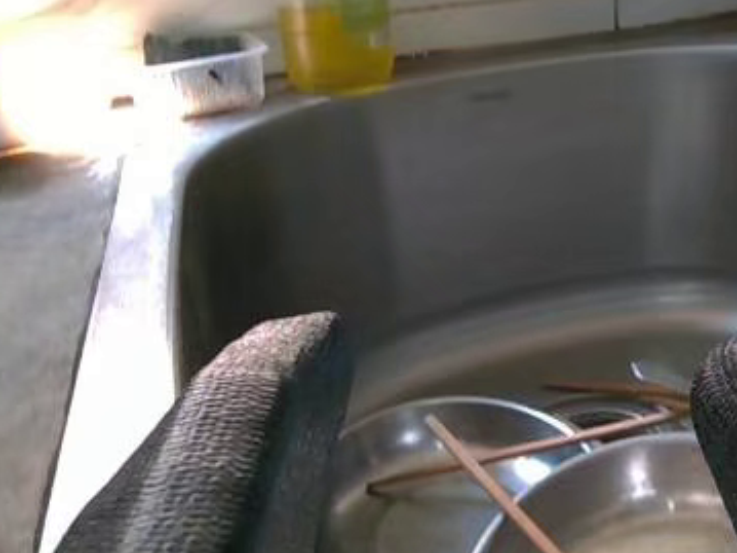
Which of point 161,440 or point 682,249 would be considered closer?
point 161,440

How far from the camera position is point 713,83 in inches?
21.79

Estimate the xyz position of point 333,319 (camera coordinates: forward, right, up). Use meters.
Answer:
(0.097, -0.004, -0.005)

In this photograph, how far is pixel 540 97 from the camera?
0.564 m

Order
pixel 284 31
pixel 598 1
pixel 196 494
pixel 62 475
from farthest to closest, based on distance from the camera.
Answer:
pixel 598 1
pixel 284 31
pixel 62 475
pixel 196 494

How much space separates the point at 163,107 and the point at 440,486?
27.3cm

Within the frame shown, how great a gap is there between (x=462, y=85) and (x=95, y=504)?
516mm

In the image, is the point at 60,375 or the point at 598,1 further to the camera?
the point at 598,1

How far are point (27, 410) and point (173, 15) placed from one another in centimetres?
39.7

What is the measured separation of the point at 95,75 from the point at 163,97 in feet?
0.124

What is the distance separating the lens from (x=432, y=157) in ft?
1.837

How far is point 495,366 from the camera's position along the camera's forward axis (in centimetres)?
57.2

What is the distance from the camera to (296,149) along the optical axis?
20.26 inches

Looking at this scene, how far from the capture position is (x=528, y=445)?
18.53 inches

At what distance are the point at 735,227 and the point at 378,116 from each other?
0.265 metres

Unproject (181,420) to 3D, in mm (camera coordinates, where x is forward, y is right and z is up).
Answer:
(73, -16, -12)

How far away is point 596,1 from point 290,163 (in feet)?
0.913

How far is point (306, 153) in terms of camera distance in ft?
1.703

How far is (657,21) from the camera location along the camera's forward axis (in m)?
0.631

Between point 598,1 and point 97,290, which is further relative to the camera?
point 598,1

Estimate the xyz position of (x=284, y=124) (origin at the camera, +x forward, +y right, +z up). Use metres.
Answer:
(0.510, -0.049, 0.091)

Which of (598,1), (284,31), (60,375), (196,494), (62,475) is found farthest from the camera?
(598,1)

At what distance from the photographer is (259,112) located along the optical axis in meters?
0.513
